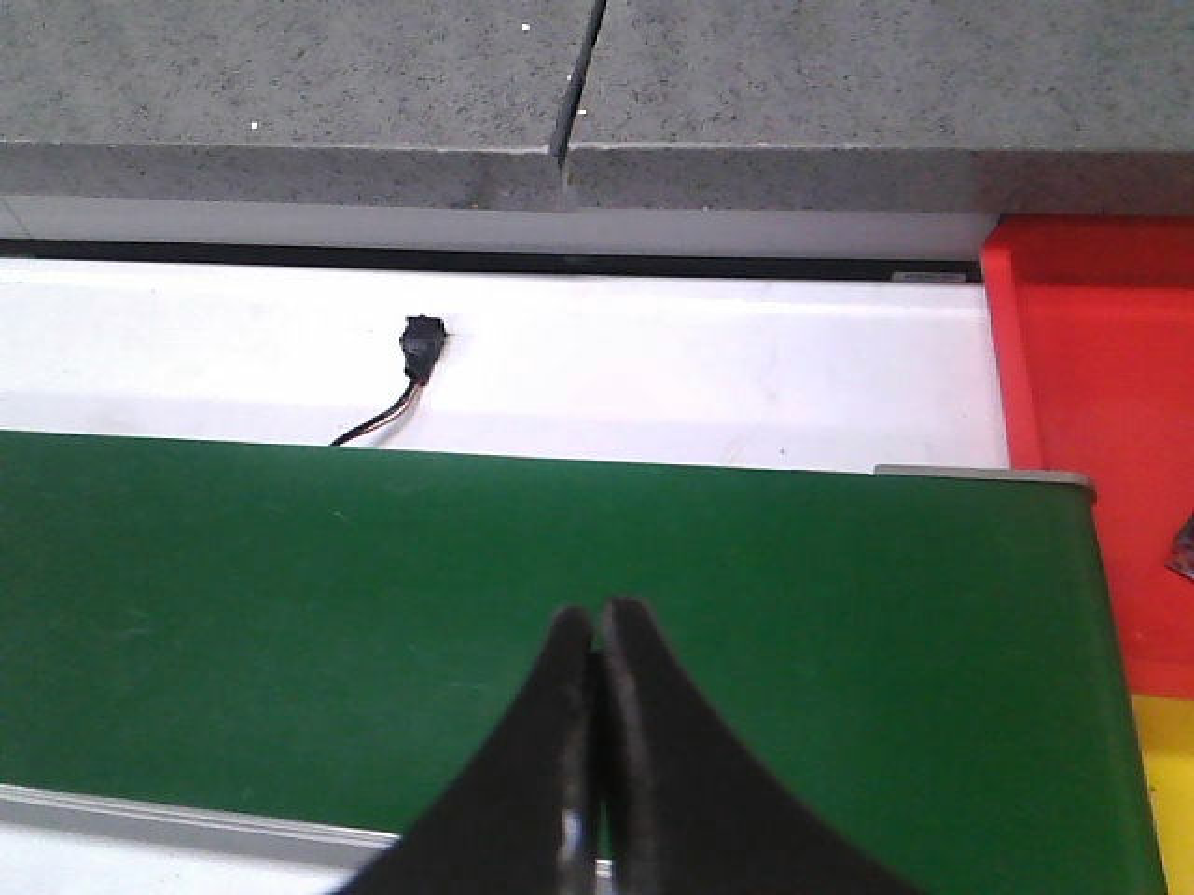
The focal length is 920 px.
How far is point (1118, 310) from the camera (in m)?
0.478
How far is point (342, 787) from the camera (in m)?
0.309
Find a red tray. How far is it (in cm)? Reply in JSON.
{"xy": [1088, 293], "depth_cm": 48.5}
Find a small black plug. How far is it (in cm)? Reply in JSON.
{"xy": [424, 336], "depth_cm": 50.6}
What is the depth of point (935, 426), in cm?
44.8
